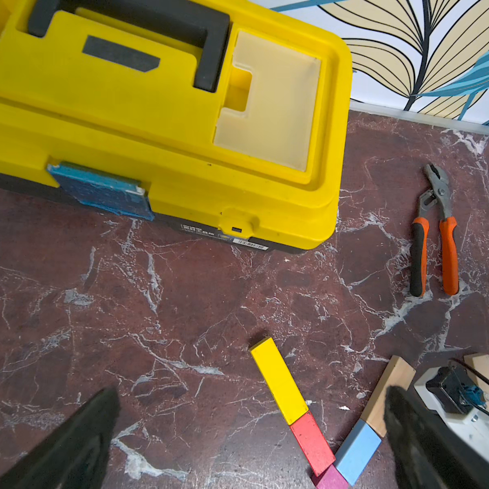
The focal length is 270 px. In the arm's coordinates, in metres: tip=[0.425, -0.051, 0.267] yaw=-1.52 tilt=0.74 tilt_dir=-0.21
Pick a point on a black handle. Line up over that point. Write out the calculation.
Black handle: pixel (211, 60)
Where the gripper would land: (202, 339)
Gap right in the image ~ -0.013 m, ignoring height (the point only appears right of the landing spot because of the viewpoint)
Gap up in the image ~ 0.197 m
Image right, in the arm's axes = (cos(yaw), sin(yaw)) = (cos(-1.52), sin(-1.52)) = (0.051, -0.999)
Image up, in the arm's axes = (-sin(yaw), cos(yaw)) = (0.999, 0.051)
Move = gap right * image right + gap up * image up = -0.013 * (0.051, -0.999) + 0.197 * (0.999, 0.051) = (0.196, 0.023) m
Target = tip + move = (0.425, -0.051) + (0.196, 0.023) = (0.621, -0.028) m
Length of the move = sqrt(0.196**2 + 0.023**2) = 0.197 m
Lined up already (within 0.02 m)? 0.197 >= 0.02, so no
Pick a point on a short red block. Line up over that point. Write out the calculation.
Short red block: pixel (311, 441)
Where the gripper would land: (202, 339)
Gap right in the image ~ 0.129 m
Gap up in the image ~ -0.108 m
Image right, in the arm's axes = (cos(yaw), sin(yaw)) = (cos(-1.52), sin(-1.52)) = (0.051, -0.999)
Image up, in the arm's axes = (-sin(yaw), cos(yaw)) = (0.999, 0.051)
Move = gap right * image right + gap up * image up = 0.129 * (0.051, -0.999) + (-0.108) * (0.999, 0.051) = (-0.101, -0.134) m
Target = tip + move = (0.425, -0.051) + (-0.101, -0.134) = (0.324, -0.185) m
Length of the move = sqrt((-0.101)**2 + (-0.134)**2) = 0.168 m
Lined up already (within 0.02 m)? 0.168 >= 0.02, so no
